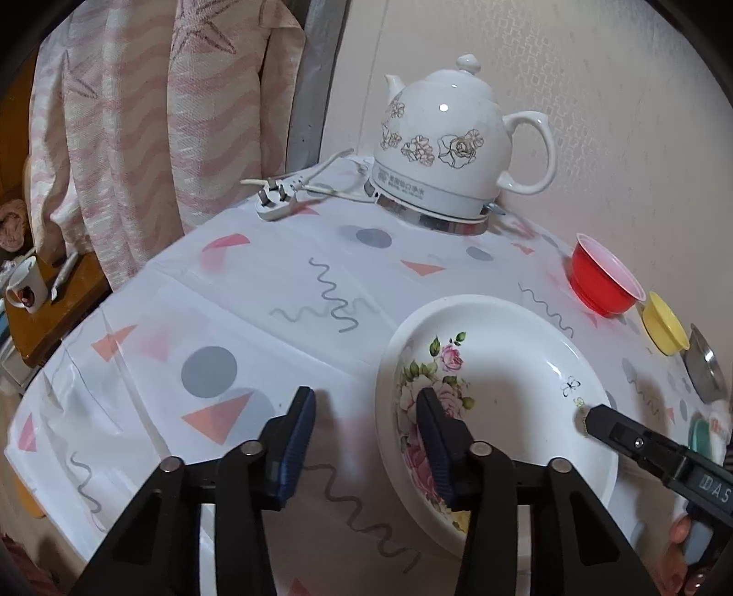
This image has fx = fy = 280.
Query: Which is farther out, point (171, 261) or point (519, 300)?
Result: point (519, 300)
Query: Which is farther out, point (397, 186) or point (188, 214)?
Result: point (188, 214)
Query: Which is farther out, point (134, 355) or point (273, 504)?
Result: point (134, 355)
Query: How far is point (519, 300) away from point (273, 504), in centimeters?
Result: 22.5
Query: Give the depth of point (279, 506) relative to the camera. (in centimeters)
Result: 6.5
Query: How far are point (171, 261) and point (188, 214) from each other, in centimeters?
Result: 22.0
